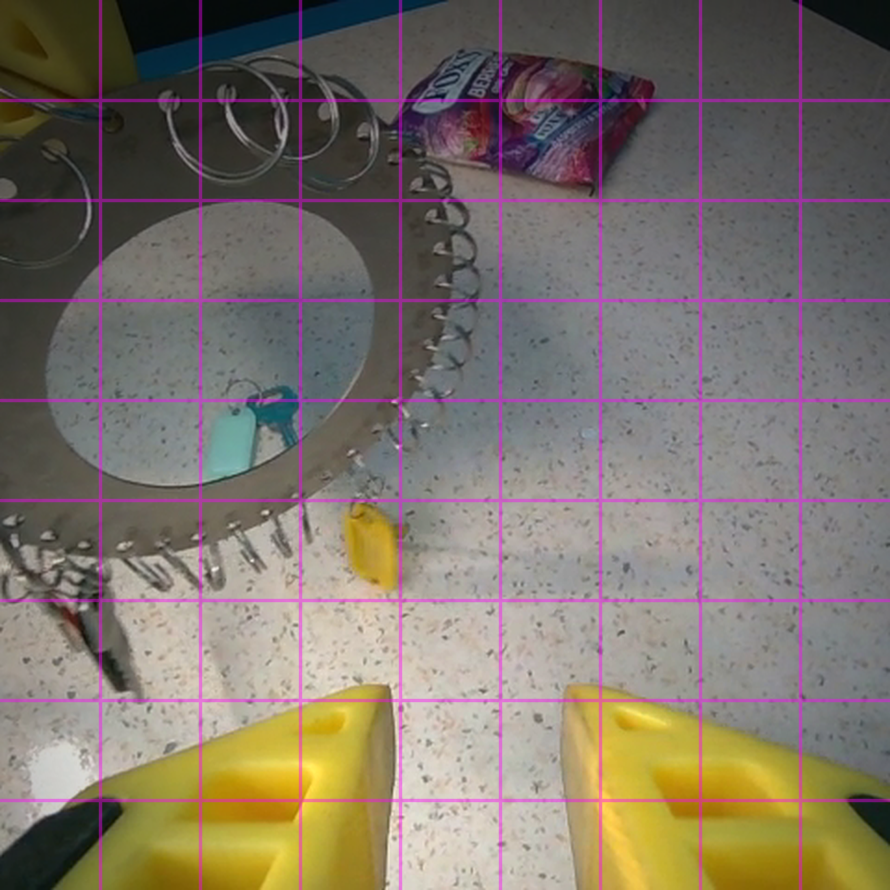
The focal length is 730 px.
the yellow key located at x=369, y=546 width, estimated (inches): 0.8
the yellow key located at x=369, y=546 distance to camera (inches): 11.2
